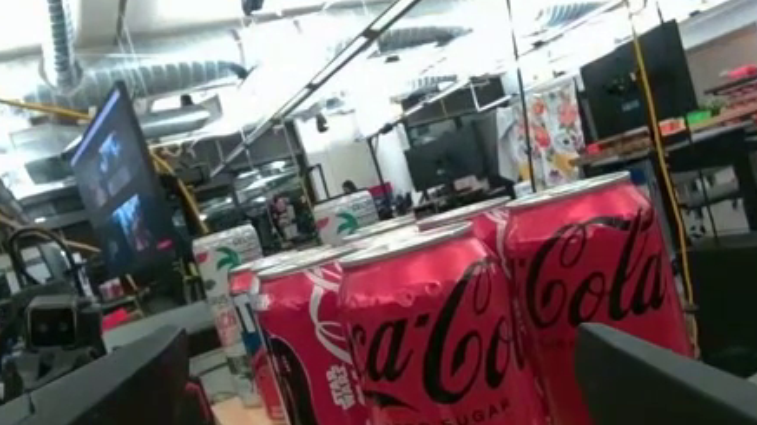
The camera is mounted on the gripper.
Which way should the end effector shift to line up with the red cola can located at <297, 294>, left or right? Left, that's it.
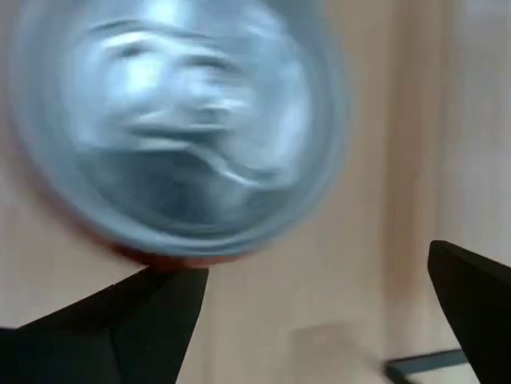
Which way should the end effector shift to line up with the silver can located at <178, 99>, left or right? Left, that's it.
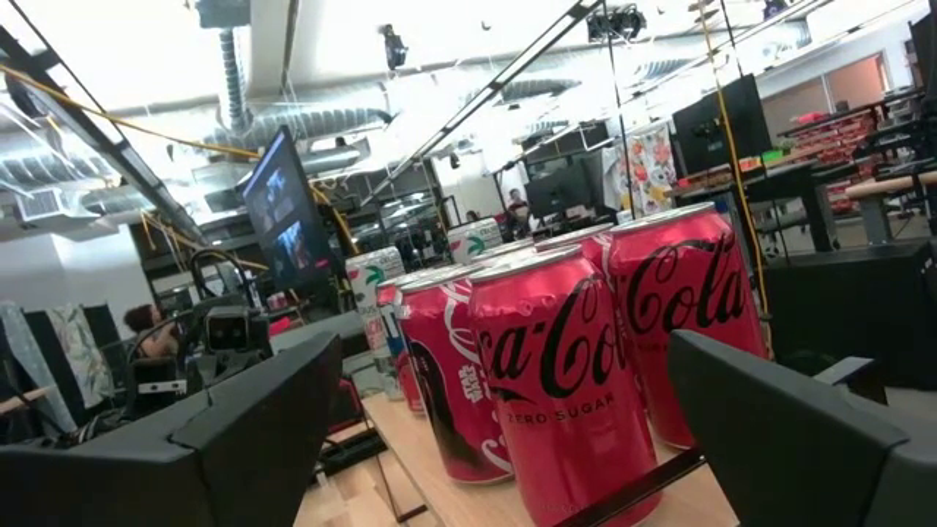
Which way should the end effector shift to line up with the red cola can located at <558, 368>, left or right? Right, that's it.
